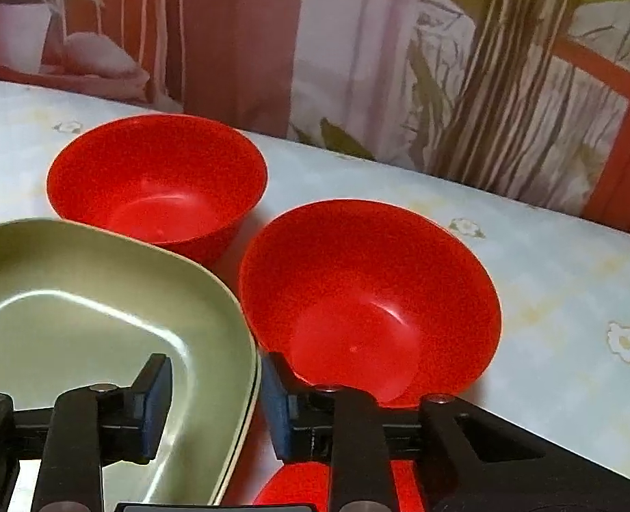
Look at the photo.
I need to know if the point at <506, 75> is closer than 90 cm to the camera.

yes

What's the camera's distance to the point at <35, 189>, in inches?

12 in

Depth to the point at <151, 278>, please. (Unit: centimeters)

18 cm

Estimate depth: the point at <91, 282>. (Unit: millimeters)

184 mm

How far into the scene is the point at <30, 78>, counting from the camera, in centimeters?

48 cm

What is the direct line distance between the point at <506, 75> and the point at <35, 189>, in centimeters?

36 cm

